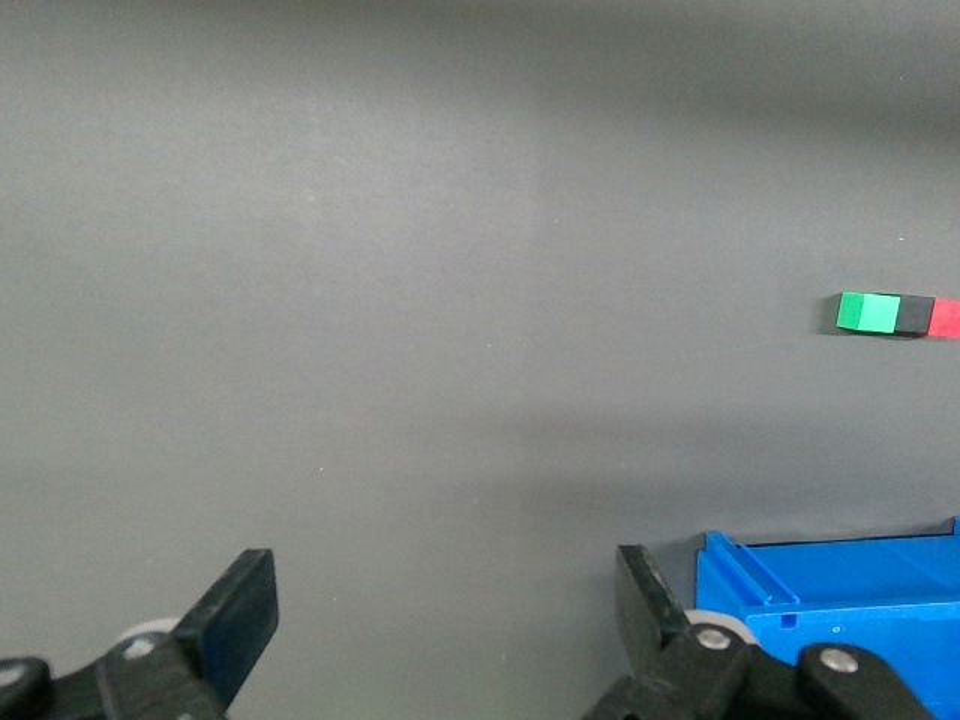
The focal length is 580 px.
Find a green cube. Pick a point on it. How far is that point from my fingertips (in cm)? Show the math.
Where the fingertips would meet: pixel (448, 586), depth ≈ 16.4 cm
Green cube: pixel (864, 311), depth ≈ 56.1 cm
Ahead = object depth − fingertip depth = 56.1 − 16.4 = 39.7 cm
Right of the fingertips ≈ 38.0 cm
Down from the fingertips ≈ -11.6 cm
Total distance = √(ahead² + right² + down²) = √(39.7² + 38.0² + (-11.6)²) = 56.2 cm
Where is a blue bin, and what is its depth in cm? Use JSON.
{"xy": [881, 596], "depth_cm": 50.6}
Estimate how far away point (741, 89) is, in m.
0.547
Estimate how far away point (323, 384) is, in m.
0.576
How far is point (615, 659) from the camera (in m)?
0.633
